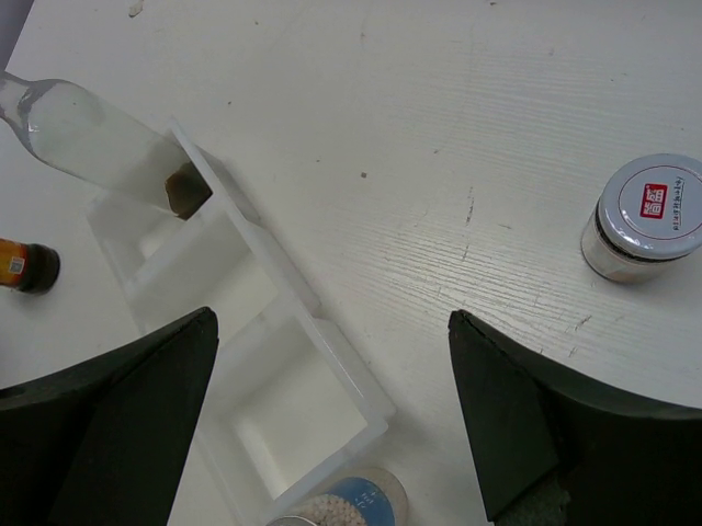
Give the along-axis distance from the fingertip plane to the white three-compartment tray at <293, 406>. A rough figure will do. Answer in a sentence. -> The white three-compartment tray at <293, 406> lies ahead of the gripper tips, along the gripper axis, by 7 centimetres.
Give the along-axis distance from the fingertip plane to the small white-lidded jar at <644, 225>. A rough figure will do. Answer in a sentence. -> The small white-lidded jar at <644, 225> lies ahead of the gripper tips, along the gripper axis, by 9 centimetres.
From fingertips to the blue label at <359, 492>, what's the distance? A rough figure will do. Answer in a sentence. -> The gap between the jaw tips and the blue label at <359, 492> is about 21 centimetres.
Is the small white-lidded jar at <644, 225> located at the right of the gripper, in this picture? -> Yes
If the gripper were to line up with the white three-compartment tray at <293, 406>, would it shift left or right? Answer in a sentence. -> With the gripper as reference, the white three-compartment tray at <293, 406> sits to the left.
